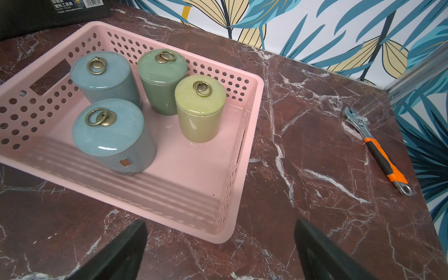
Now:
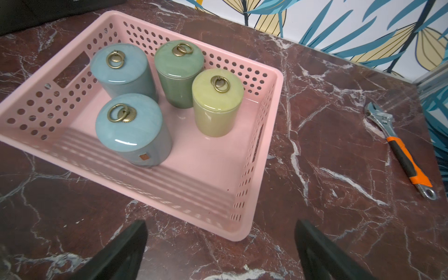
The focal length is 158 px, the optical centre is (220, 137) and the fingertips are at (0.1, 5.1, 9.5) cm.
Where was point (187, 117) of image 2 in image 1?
[172, 124]
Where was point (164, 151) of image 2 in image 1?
[147, 158]
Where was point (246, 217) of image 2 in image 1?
[229, 219]
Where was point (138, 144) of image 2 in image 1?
[117, 148]
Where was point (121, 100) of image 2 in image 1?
[101, 104]
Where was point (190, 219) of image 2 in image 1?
[175, 225]
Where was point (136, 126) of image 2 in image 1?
[115, 130]
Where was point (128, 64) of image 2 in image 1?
[110, 70]
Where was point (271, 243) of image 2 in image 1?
[259, 247]
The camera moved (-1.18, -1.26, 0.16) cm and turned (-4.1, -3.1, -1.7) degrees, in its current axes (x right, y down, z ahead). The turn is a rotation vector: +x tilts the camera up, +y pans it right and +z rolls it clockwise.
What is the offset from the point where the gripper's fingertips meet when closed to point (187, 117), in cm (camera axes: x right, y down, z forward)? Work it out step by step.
Same point in image 1: (172, 124)
Lens distortion: small
Without the rotation = (172, 124) rotated by (4.1, 3.1, 1.7) degrees = (181, 112)
Parallax in x = 181 - 187 = -6 px, too small to triangulate
Estimated depth ≈ 31.2 cm
Right of the camera ≈ -6.4 cm
Down from the camera ≈ -3.8 cm
From the fingertips = (right, down, depth) - fingertips = (-6.4, -3.8, 31.2) - (0.1, 5.1, 9.5) = (-6.5, -8.9, 21.7) cm
Between the fingers? no
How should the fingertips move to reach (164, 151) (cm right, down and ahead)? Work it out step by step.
Same point in image 1: (147, 158)
Lens distortion: small
Without the rotation = (147, 158) rotated by (4.1, 3.1, 1.7) degrees = (157, 144)
Parallax in x = 157 - 164 = -7 px, too small to triangulate
Estimated depth ≈ 25.4 cm
Right of the camera ≈ -8.9 cm
Down from the camera ≈ 2.1 cm
From the fingertips = (right, down, depth) - fingertips = (-8.9, 2.1, 25.4) - (0.1, 5.1, 9.5) = (-9.0, -3.0, 15.9) cm
Between the fingers? no
